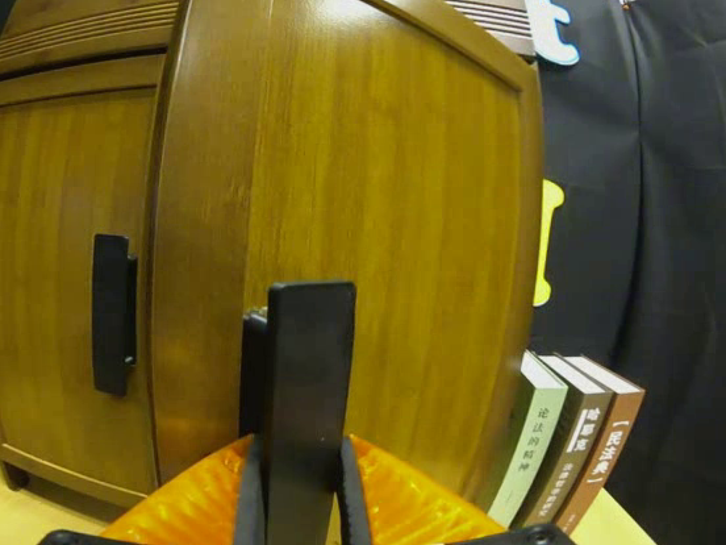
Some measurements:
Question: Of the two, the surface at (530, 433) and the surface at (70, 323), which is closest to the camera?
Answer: The surface at (70, 323)

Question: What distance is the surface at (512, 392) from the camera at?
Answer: 0.331 meters

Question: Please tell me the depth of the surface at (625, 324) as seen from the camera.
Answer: 0.958 meters

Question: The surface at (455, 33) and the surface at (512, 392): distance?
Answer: 0.306 meters

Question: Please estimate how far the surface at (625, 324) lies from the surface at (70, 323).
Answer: 1.162 meters

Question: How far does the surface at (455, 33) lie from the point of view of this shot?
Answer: 0.208 meters

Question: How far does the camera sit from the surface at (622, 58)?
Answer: 0.868 meters

